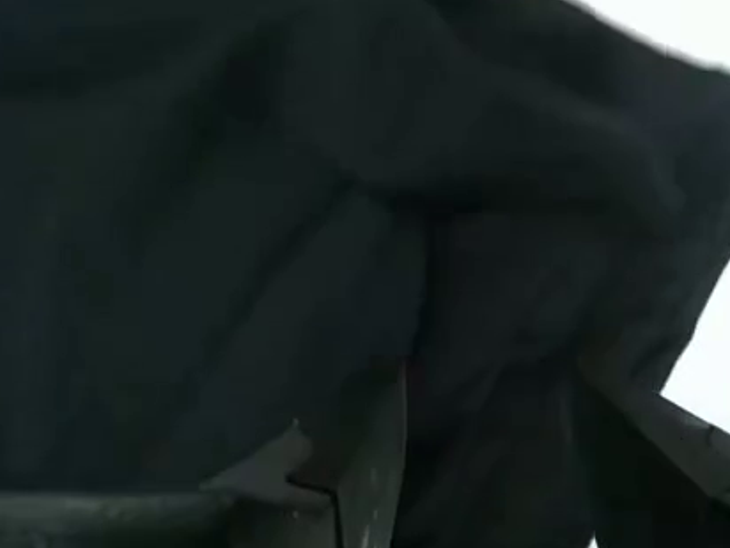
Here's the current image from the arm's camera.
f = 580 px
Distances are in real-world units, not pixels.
Query: how far is it pixel (472, 516) to pixel (718, 130)
Result: The distance is about 11.4 cm.
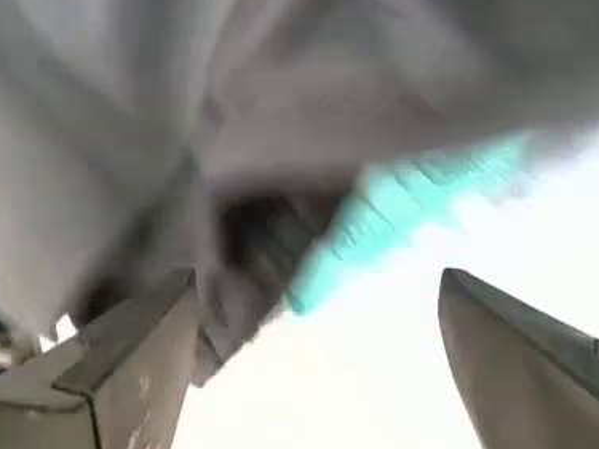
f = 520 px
Query: how far is it pixel (534, 283) to pixel (500, 365)
Result: The distance is about 14.0 cm.
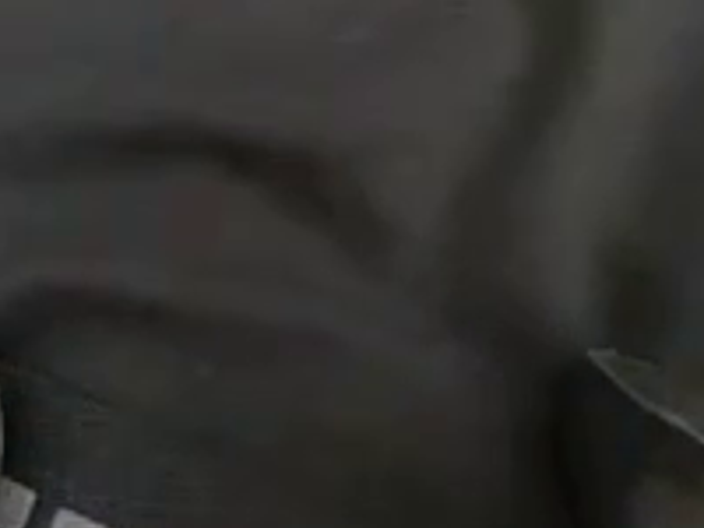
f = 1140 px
Query: how far is it pixel (184, 47) to pixel (691, 283)
Result: The distance is about 5.5 cm.
